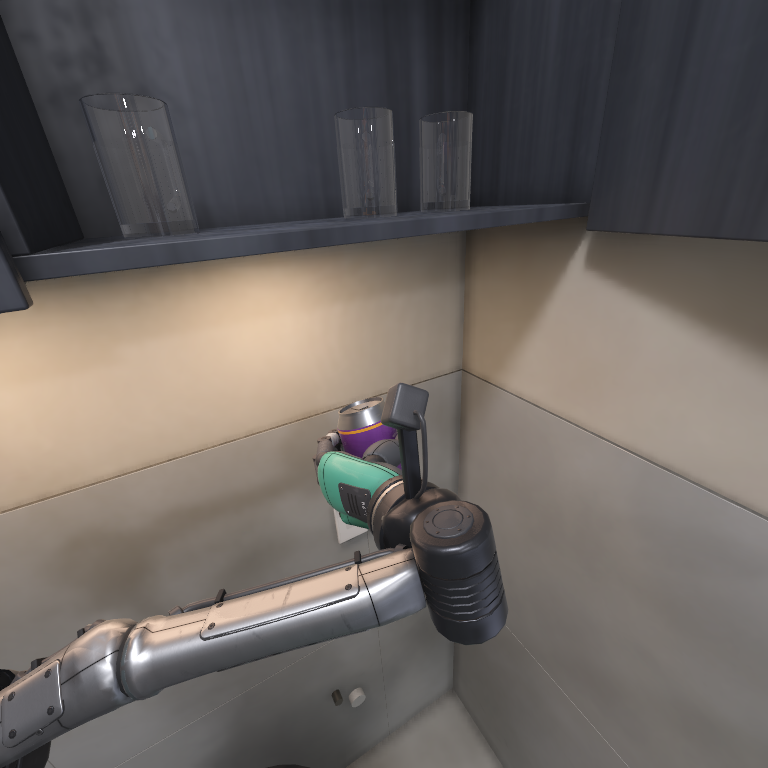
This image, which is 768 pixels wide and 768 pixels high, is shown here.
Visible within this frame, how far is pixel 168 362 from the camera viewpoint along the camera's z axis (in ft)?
1.998

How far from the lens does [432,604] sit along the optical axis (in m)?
0.226

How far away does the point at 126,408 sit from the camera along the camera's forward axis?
0.603 m

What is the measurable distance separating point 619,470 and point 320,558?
2.216ft

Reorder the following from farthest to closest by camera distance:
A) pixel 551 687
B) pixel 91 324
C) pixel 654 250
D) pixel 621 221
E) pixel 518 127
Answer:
1. pixel 551 687
2. pixel 518 127
3. pixel 91 324
4. pixel 654 250
5. pixel 621 221

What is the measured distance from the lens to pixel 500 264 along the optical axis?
0.742 m

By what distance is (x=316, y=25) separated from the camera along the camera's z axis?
53.4 centimetres

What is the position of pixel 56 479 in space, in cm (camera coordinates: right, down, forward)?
(-50.9, 14.8, 59.0)

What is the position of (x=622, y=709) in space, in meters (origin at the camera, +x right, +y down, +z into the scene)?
(0.476, 0.650, 0.758)

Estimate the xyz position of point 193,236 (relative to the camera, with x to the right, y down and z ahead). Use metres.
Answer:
(-0.185, -0.143, 0.369)

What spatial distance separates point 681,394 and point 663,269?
0.562 feet

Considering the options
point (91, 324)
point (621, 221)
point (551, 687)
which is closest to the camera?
point (621, 221)

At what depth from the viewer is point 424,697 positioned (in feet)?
4.724

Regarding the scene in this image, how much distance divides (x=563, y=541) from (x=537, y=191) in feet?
2.184

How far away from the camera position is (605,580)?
2.331ft

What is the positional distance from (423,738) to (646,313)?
165.9 cm

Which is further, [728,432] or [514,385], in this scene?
[514,385]

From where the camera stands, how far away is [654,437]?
56.8 centimetres

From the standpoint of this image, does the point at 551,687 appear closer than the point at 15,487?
No

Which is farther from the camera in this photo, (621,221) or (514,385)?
(514,385)

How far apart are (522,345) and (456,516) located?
23.22 inches

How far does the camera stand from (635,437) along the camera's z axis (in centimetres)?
59.4

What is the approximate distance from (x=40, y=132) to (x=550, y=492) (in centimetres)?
94.5
